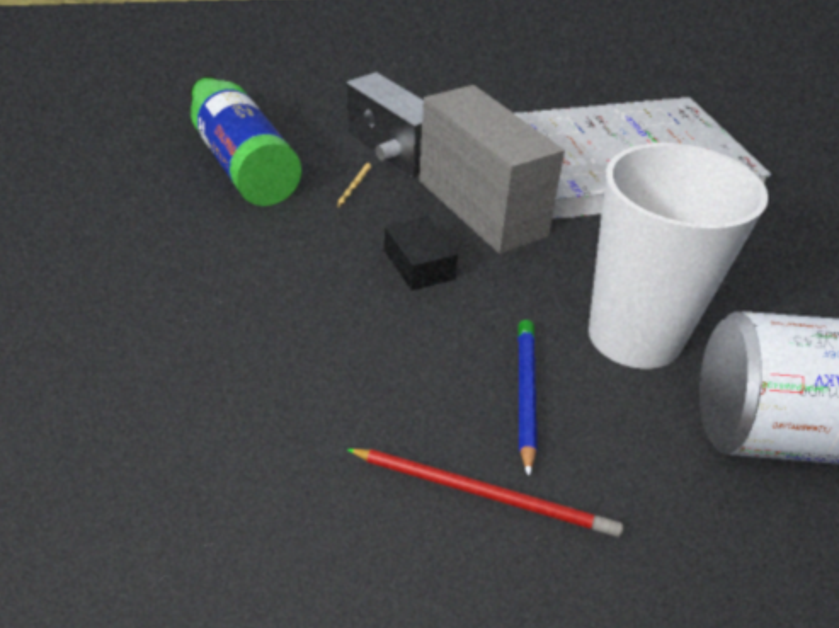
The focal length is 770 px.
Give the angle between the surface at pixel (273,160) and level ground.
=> 90°
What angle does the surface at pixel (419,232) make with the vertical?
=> 90°
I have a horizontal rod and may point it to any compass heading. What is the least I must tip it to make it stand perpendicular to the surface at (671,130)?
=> 90°
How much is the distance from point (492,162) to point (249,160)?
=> 17.0 cm
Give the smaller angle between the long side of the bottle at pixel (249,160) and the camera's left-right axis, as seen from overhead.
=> 61°
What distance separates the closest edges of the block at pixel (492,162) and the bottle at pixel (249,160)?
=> 9.2 cm
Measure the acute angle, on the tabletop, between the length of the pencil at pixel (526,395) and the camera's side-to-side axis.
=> 85°
